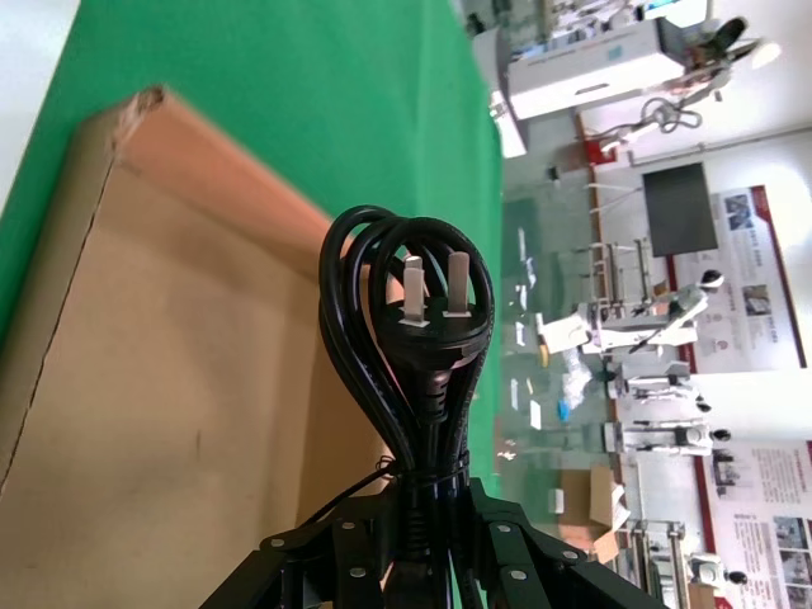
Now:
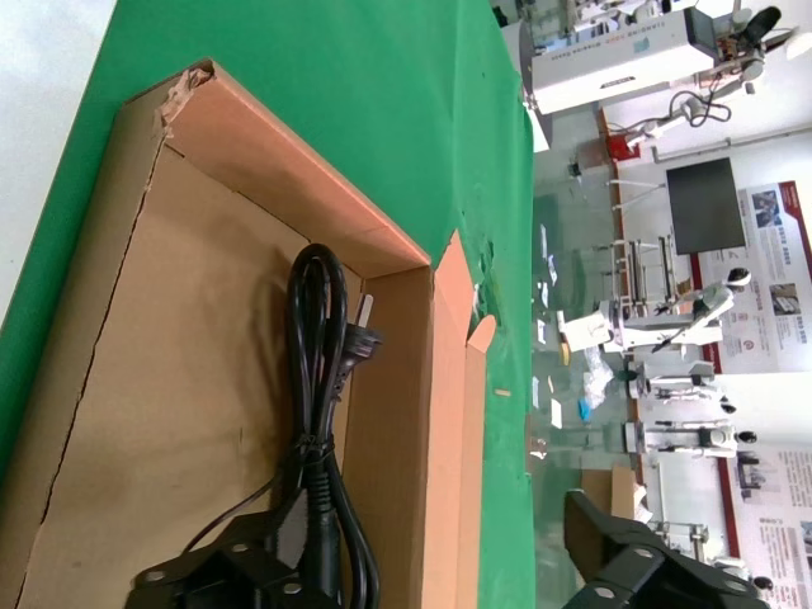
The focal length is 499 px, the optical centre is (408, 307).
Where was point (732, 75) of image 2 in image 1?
[701, 83]
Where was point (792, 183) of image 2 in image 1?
[762, 187]
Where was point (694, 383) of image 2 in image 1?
[671, 383]
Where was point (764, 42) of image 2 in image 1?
[731, 52]
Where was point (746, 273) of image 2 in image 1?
[719, 275]
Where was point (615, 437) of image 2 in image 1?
[595, 437]
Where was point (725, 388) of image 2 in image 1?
[700, 388]
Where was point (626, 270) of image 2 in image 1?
[603, 273]
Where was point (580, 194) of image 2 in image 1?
[558, 198]
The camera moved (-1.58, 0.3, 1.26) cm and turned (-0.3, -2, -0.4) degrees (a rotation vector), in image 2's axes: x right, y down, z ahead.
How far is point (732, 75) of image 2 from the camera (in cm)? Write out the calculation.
Match in image 1: (701, 83)
Lens distortion: small
Without the rotation = (701, 83) rotated by (0.3, 2, 0.4) degrees = (727, 77)
Disparity in x = 727 - 732 = -5 px, too small to triangulate
Depth ≈ 271.4 cm
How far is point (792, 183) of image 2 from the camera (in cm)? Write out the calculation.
Match in image 1: (762, 187)
Lens distortion: small
Without the rotation = (762, 187) rotated by (0.3, 2, 0.4) degrees = (790, 184)
Disparity in x = 790 - 792 = -2 px, too small to triangulate
Depth ≈ 588.8 cm
